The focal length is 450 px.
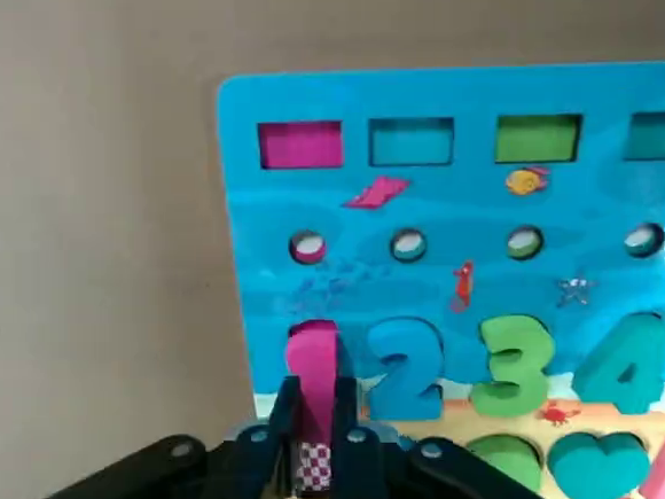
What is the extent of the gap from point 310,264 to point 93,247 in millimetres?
75

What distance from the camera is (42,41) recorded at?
0.431ft

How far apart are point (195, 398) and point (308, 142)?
109 mm

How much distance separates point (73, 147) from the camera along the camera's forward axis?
0.14 m

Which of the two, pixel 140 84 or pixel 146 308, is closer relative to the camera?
pixel 140 84

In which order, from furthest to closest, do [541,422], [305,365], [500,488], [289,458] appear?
[541,422] > [305,365] > [289,458] > [500,488]

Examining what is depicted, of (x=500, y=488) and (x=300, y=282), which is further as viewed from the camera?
(x=300, y=282)

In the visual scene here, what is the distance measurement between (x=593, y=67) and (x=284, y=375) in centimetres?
13.8

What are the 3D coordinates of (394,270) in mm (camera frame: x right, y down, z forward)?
(20, 7, 145)

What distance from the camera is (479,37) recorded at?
0.12 meters

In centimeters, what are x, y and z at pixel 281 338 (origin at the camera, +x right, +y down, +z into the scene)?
(-1.8, 3.1, 15.6)

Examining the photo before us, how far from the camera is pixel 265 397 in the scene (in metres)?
0.17

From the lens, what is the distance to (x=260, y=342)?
15.6 centimetres

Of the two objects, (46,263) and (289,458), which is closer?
(289,458)

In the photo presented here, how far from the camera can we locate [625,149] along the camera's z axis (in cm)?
13.1

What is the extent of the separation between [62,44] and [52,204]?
1.98 inches

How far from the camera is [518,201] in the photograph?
5.36 inches

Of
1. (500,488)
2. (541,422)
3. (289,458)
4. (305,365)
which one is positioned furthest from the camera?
(541,422)

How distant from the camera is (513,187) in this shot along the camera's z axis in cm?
13.5

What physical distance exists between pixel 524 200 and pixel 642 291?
0.178ft

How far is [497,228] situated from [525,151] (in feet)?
0.08

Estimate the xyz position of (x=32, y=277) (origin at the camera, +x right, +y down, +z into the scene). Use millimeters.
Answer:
(-106, 10, 158)

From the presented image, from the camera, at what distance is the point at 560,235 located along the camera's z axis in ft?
0.46
